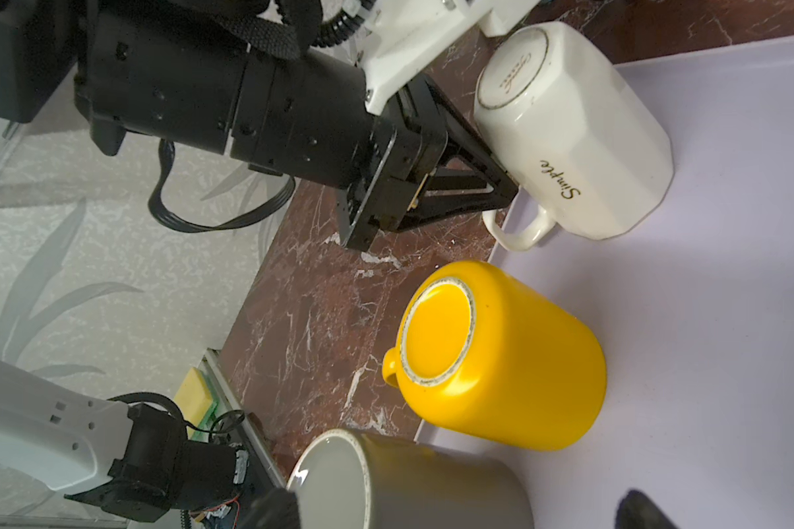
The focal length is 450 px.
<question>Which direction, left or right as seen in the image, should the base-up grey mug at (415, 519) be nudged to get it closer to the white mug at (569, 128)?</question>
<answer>Right</answer>
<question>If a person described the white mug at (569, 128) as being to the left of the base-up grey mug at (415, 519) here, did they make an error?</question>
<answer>Yes</answer>
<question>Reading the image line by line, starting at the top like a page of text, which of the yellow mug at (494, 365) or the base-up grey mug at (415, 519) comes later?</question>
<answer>The base-up grey mug</answer>
